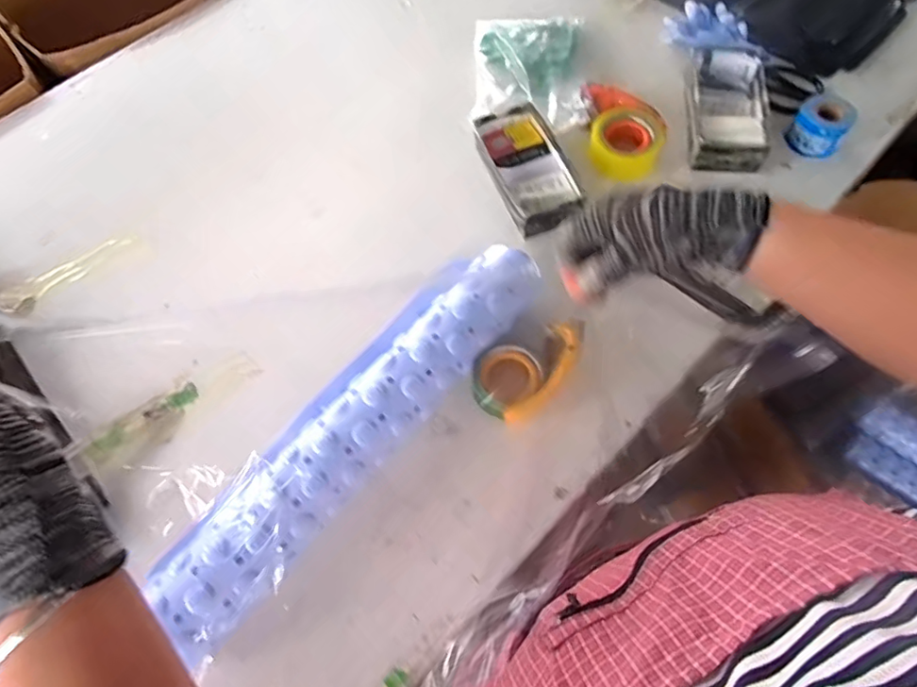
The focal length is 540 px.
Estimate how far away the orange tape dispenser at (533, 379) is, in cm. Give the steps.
Edges: (471, 381), (582, 342)
Real size ≈ 15.0 cm
Apparent size = √((582 - 471)² + (381 - 342)²) = 118 px
Distance from the camera = focal length × real size / apparent size = 540 × 15.0 / 118 = 68.6 cm
